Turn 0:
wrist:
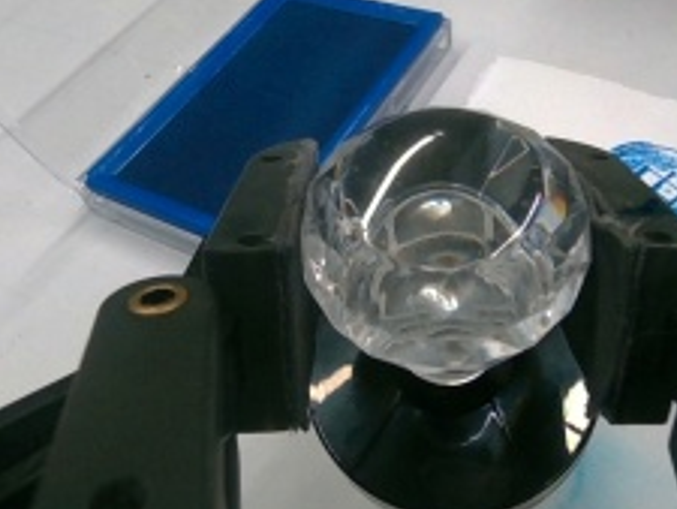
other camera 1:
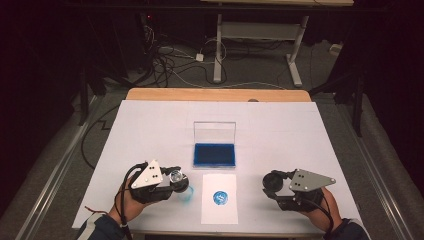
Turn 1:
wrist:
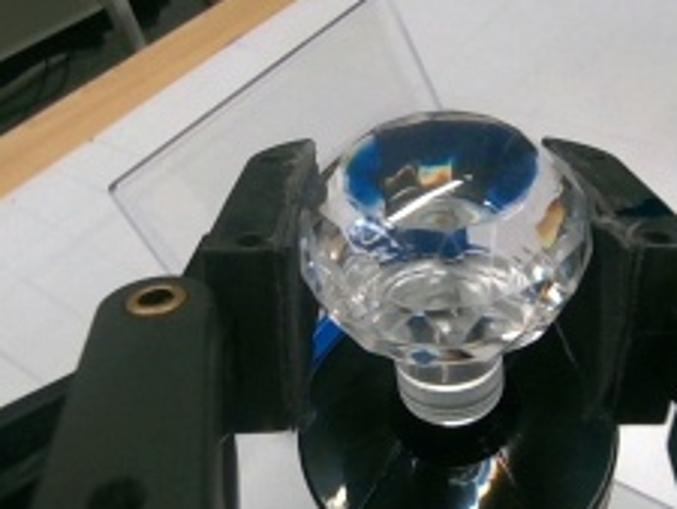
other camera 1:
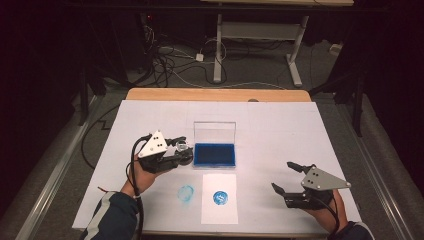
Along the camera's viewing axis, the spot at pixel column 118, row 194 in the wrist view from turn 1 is 19.7 cm out.
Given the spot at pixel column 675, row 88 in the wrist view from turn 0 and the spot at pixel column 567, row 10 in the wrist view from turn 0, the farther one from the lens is the spot at pixel column 567, row 10 in the wrist view from turn 0.
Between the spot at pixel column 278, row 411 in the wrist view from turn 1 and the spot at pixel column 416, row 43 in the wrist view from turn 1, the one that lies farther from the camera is the spot at pixel column 416, row 43 in the wrist view from turn 1.
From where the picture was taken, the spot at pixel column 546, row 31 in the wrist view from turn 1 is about 39.2 cm away.
